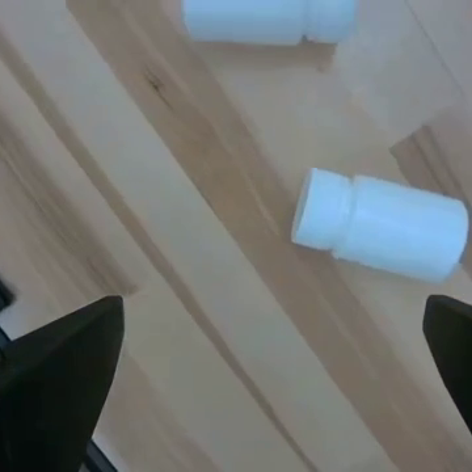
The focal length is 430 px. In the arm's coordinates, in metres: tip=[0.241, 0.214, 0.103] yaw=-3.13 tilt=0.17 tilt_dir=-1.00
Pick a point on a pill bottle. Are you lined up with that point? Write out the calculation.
Pill bottle: at (379, 224)
Spot straight below the gripper: (277, 227)
Error right in the image ≈ 0.043 m
Error up in the image ≈ 0.009 m
Image right, in the arm's axes = (cos(yaw), sin(yaw)) = (cos(-3.13), sin(-3.13)) = (-1.000, -0.012)
Image up, in the arm's axes = (-sin(yaw), cos(yaw)) = (0.012, -1.000)
Move = error right × image right + error up × image up = 0.043 × (-1.000, -0.012) + 0.009 × (0.012, -1.000) = (-0.043, -0.010) m
New position = tip + move = (0.241, 0.214) + (-0.043, -0.010) = (0.198, 0.204) m
Distance to move = √((-0.043)² + (-0.010)²) = 0.044 m
Lined up (within 0.02 m)? 0.044 ≥ 0.02, so no
